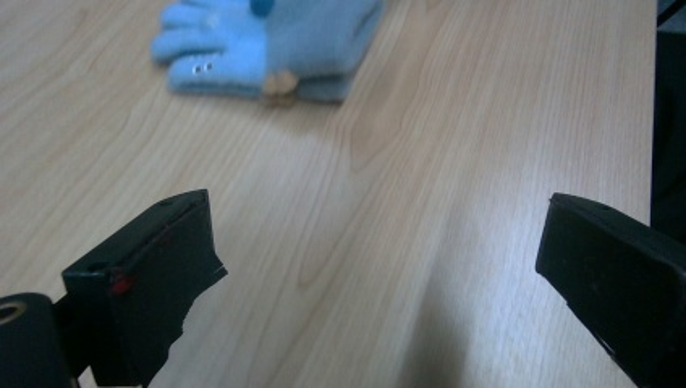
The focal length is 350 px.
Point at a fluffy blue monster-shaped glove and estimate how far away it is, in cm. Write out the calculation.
Pixel: (243, 47)
Edge pixels: (151, 50), (364, 50)
Size in the image = 364 - 151 = 213 px
Physical size ≈ 12.0 cm
Depth = focal length * physical size / size in the image = 350 * 12.0 / 213 = 19.7 cm
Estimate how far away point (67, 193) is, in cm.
16.9
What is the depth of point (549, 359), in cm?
12.4
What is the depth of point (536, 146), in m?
0.166
